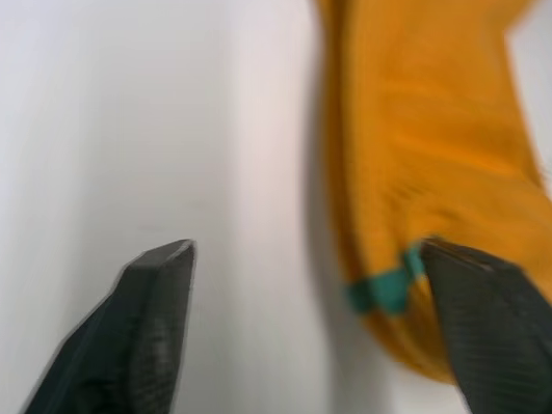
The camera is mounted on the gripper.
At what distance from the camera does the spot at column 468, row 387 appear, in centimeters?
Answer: It's 7.6 centimeters away.
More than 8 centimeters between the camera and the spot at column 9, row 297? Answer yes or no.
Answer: Yes.
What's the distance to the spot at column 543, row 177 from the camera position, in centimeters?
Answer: I'd estimate 14.7 centimeters.
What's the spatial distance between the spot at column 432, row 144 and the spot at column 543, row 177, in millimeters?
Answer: Somewhere around 56 millimeters.
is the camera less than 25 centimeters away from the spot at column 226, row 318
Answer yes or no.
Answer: Yes.
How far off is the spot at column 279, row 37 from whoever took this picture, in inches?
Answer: The depth is 6.0 inches.
